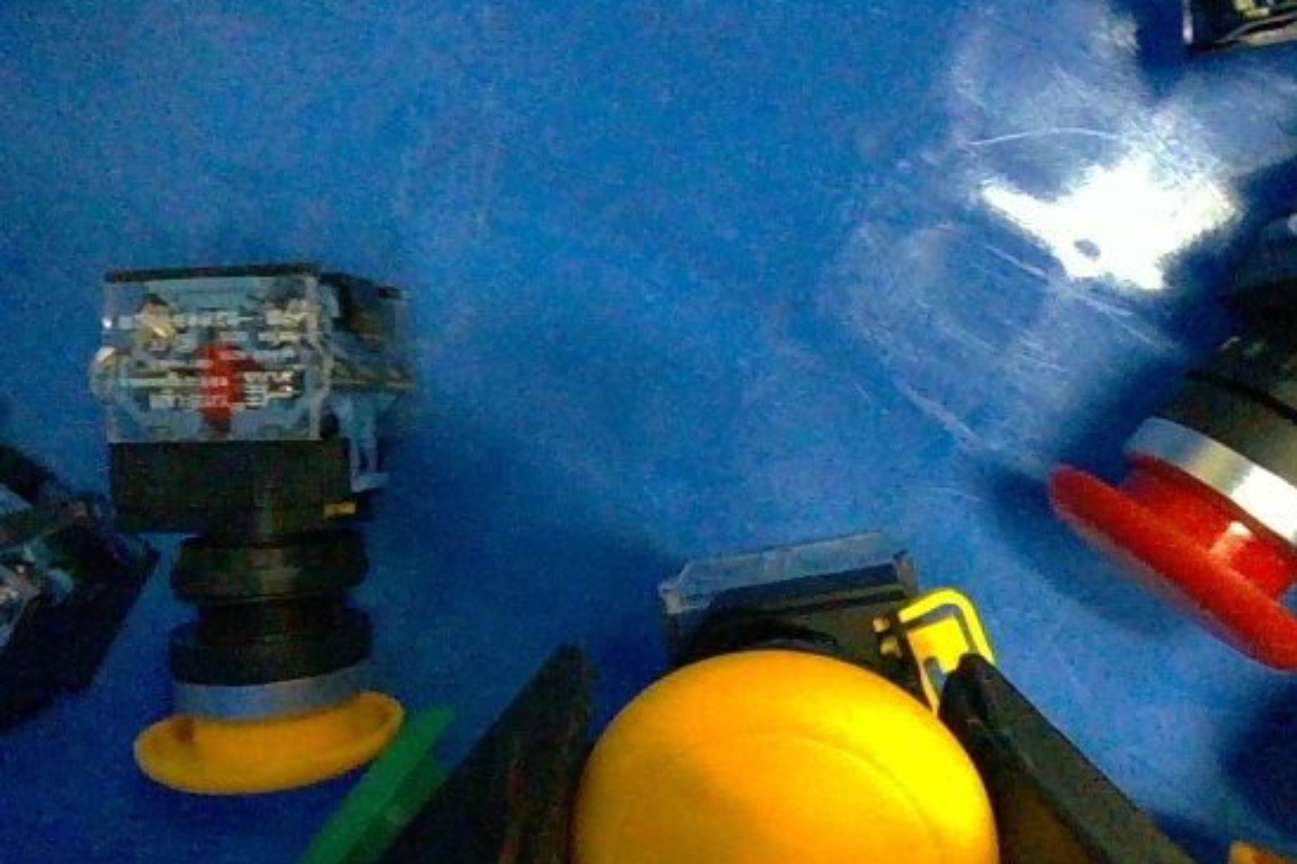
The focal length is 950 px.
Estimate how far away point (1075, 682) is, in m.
0.144
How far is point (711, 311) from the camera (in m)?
0.151
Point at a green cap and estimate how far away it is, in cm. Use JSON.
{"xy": [363, 815], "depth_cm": 14.4}
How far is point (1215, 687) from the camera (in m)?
0.140
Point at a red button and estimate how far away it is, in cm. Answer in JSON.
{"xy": [1191, 564], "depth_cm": 11.0}
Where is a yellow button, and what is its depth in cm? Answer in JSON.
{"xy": [782, 848], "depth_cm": 7.8}
